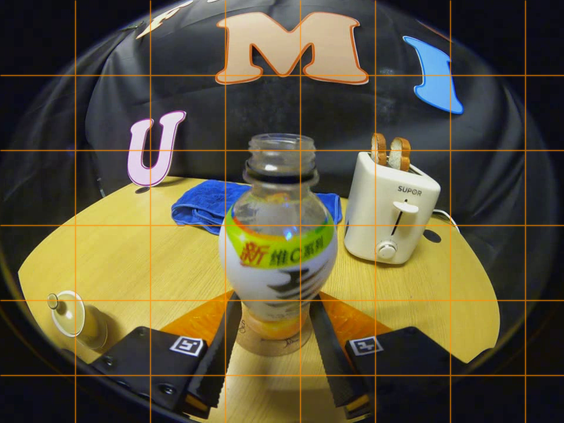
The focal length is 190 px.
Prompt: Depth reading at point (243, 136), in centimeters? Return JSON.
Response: {"result_cm": 48.0}

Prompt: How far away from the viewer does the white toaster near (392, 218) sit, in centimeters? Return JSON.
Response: {"result_cm": 23.4}

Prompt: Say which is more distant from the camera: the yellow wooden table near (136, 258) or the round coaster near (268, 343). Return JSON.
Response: {"result": "yellow wooden table"}

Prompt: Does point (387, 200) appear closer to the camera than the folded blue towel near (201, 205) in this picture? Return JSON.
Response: {"result": true}

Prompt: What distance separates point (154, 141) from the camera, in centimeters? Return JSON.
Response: {"result_cm": 53.4}

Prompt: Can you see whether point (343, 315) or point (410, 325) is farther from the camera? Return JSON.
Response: {"result": "point (410, 325)"}

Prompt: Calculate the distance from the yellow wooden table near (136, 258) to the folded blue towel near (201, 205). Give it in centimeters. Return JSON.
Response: {"result_cm": 17.5}

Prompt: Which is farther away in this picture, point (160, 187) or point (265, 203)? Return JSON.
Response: {"result": "point (160, 187)"}

